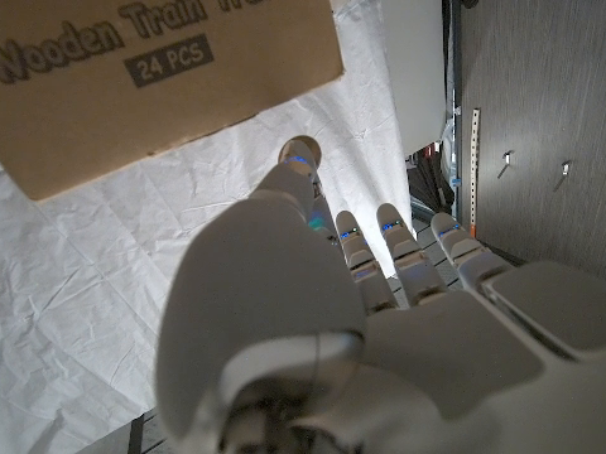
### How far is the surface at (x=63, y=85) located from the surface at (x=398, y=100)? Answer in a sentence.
The real-world distance between the surface at (x=63, y=85) and the surface at (x=398, y=100) is approximately 1.763 meters.

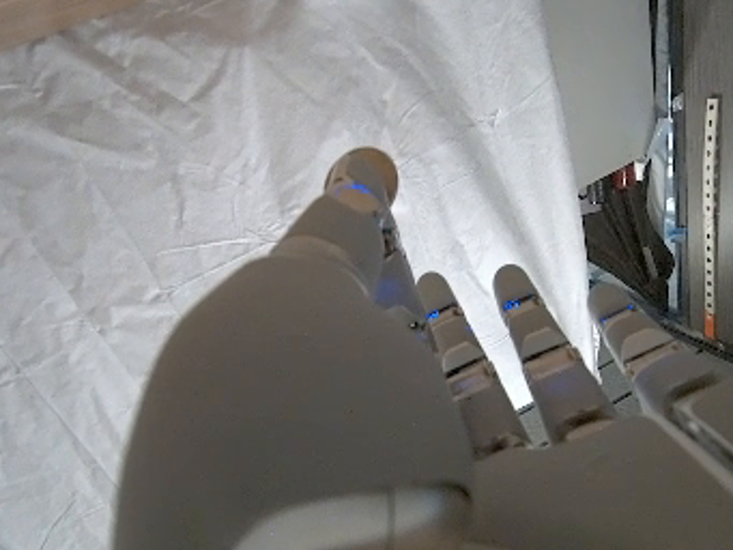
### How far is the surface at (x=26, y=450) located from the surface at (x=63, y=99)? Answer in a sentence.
The real-world distance between the surface at (x=26, y=450) and the surface at (x=63, y=99) is approximately 0.495 meters.

